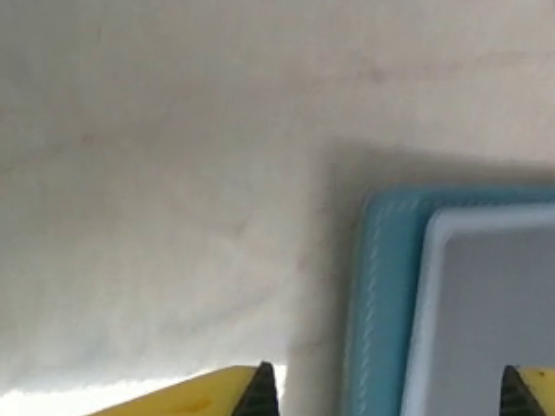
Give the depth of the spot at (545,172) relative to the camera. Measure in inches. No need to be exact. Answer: 6 inches
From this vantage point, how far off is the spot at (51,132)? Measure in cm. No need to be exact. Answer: 12 centimetres
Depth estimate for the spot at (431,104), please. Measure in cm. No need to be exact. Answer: 14 centimetres
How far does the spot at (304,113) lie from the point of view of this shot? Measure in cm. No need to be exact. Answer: 13 centimetres
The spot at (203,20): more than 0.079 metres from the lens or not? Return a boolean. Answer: true
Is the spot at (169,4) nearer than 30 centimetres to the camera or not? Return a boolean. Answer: true
